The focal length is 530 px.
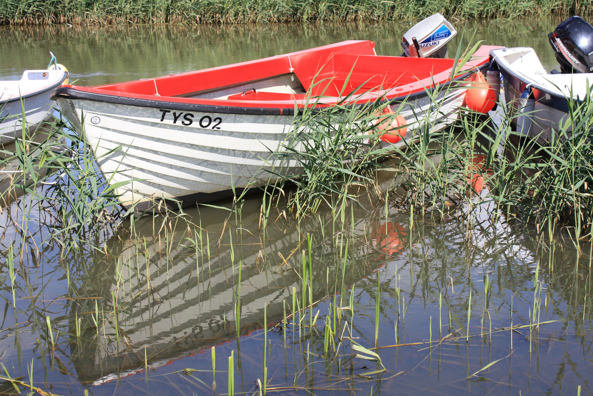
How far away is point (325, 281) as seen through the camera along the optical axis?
10.3ft

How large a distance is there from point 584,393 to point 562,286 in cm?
89

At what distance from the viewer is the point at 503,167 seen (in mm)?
3544

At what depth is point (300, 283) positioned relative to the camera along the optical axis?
317 cm

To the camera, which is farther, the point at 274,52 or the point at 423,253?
the point at 274,52

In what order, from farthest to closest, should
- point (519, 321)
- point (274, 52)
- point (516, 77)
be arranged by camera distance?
point (274, 52) > point (516, 77) > point (519, 321)

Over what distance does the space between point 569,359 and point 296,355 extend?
47.5 inches

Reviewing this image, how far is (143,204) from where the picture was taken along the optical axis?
4.03 metres

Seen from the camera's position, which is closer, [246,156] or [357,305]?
[357,305]

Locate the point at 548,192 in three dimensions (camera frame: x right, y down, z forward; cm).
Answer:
(163, -3, 343)

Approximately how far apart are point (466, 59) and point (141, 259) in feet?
8.39

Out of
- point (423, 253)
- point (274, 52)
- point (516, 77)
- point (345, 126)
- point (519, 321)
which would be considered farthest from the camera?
point (274, 52)

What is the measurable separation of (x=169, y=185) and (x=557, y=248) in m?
2.74

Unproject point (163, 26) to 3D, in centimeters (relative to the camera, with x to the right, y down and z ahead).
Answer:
(-381, -489, 1520)

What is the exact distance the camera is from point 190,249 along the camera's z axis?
11.9 feet

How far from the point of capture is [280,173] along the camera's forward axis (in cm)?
407

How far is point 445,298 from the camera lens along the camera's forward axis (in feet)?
9.50

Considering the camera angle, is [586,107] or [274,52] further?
[274,52]

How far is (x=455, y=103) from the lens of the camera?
18.4ft

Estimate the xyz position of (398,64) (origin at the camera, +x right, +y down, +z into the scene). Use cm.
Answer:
(110, -143, 571)

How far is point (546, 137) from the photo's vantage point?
481cm

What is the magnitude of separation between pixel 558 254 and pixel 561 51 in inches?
128

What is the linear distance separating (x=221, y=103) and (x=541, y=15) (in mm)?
13646
